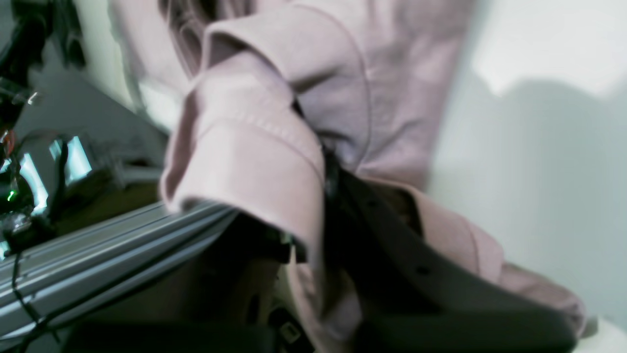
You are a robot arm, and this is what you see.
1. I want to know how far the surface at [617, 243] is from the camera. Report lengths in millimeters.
92 millimetres
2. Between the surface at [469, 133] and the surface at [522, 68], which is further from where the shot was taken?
The surface at [469, 133]
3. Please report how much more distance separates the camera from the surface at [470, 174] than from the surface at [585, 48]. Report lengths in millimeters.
37 millimetres
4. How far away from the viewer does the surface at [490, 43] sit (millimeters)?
101 millimetres
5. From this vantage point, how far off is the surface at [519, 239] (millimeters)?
115 millimetres
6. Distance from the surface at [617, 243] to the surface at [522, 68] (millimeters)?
70 millimetres
